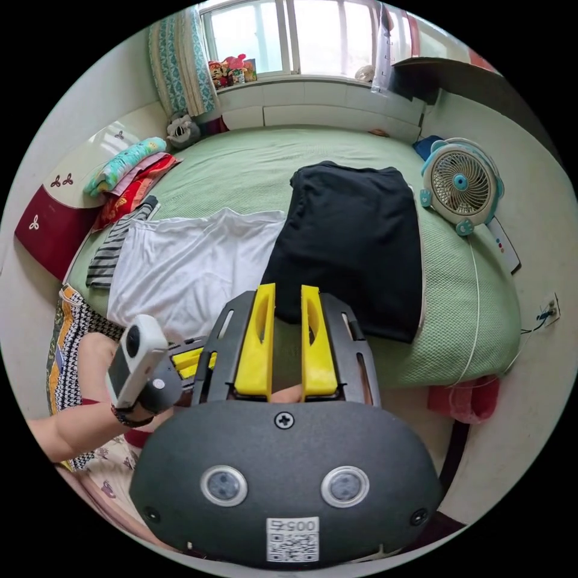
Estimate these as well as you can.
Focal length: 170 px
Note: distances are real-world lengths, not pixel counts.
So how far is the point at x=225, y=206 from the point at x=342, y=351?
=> 52.2 centimeters
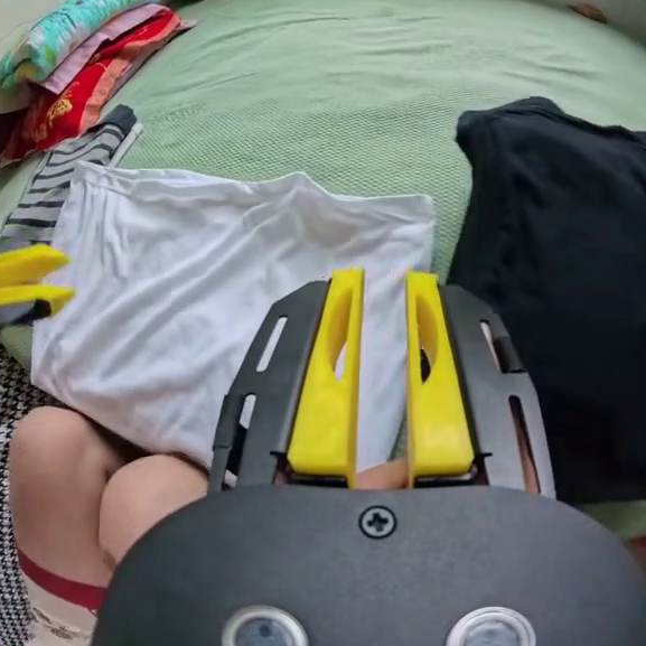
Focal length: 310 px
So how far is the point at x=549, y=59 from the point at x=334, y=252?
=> 68.1 centimeters
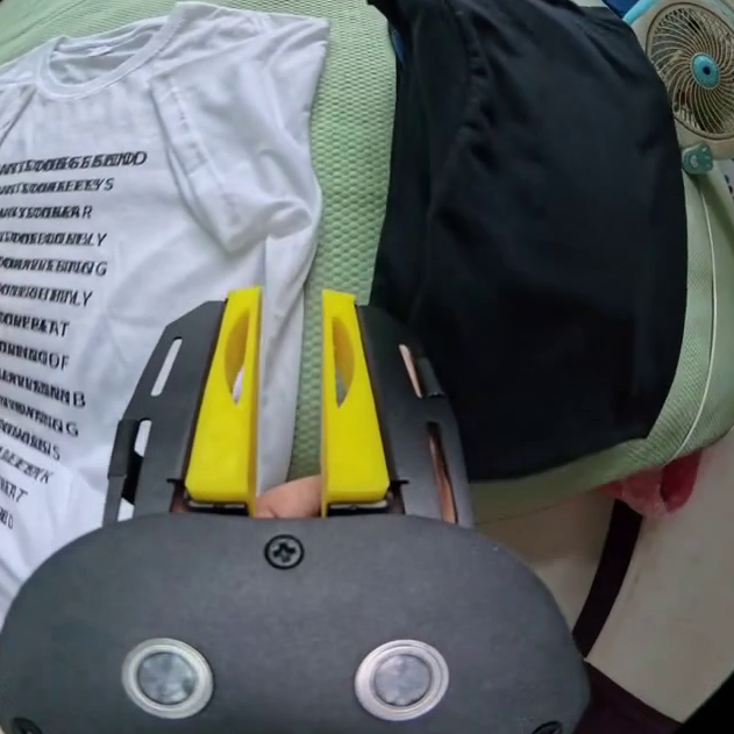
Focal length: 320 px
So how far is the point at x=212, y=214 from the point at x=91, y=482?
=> 22.0 centimeters
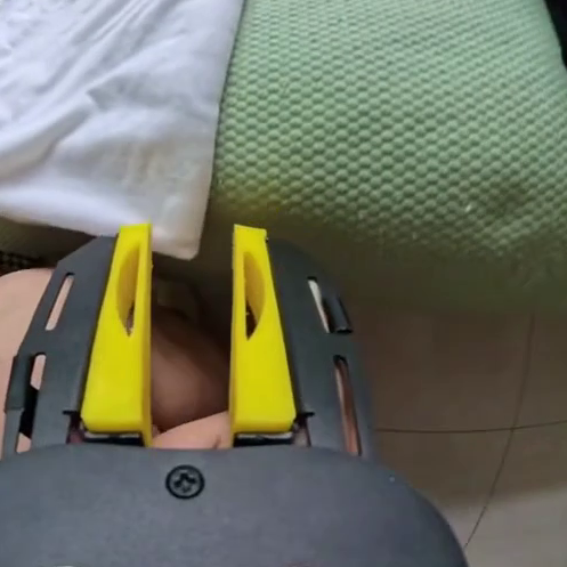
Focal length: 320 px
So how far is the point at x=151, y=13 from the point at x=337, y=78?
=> 15.2 centimeters
